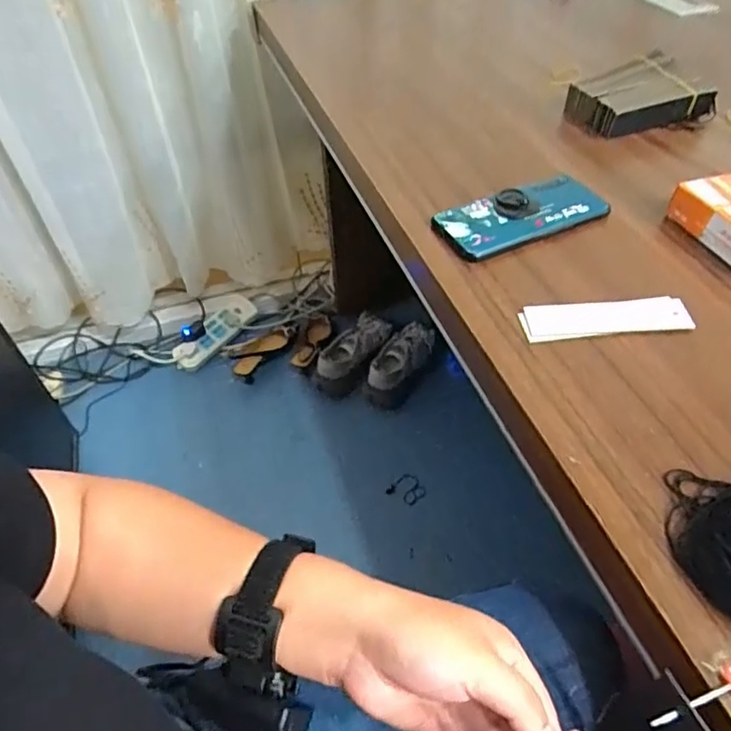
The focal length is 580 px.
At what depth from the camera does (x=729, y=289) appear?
47.7 centimetres

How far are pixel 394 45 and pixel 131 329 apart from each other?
891 mm

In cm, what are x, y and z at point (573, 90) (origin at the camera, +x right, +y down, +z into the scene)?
(24.4, -32.2, 67.4)

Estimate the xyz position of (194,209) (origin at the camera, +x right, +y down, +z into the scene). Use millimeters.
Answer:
(-396, -362, 1334)

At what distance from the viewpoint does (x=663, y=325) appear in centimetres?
44.4

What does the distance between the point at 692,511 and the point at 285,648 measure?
0.248m

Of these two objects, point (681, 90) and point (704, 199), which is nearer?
point (704, 199)

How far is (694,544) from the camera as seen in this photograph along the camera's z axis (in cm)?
32.1

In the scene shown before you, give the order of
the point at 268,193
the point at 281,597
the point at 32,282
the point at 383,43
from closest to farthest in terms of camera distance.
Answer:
the point at 281,597 < the point at 383,43 < the point at 32,282 < the point at 268,193

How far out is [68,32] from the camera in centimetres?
95.0

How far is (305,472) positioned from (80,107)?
0.884 meters

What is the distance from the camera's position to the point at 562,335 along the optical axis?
1.449 ft

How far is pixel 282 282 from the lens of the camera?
1.553 meters

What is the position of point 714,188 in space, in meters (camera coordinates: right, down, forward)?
(0.311, -0.158, 0.514)

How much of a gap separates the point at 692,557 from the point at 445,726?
6.50 inches

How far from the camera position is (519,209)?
537 mm

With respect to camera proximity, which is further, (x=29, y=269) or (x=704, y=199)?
(x=29, y=269)

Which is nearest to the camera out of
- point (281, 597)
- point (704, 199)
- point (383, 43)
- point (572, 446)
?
point (281, 597)

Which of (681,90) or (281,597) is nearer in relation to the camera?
(281,597)

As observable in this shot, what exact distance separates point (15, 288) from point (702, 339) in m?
1.302

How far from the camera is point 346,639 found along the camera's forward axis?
0.294 metres

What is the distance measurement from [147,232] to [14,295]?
316 millimetres

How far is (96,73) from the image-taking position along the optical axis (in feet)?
3.398
